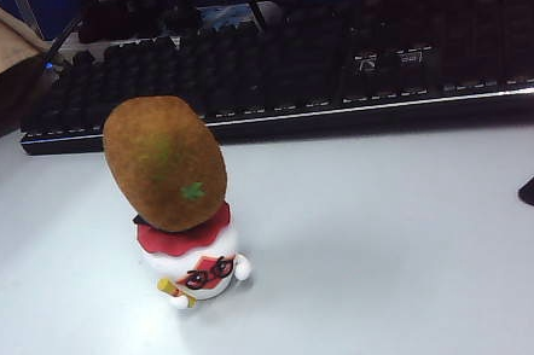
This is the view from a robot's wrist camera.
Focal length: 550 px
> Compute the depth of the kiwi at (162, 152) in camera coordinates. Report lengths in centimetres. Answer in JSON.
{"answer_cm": 23.6}
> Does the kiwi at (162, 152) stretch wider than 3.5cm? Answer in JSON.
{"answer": true}
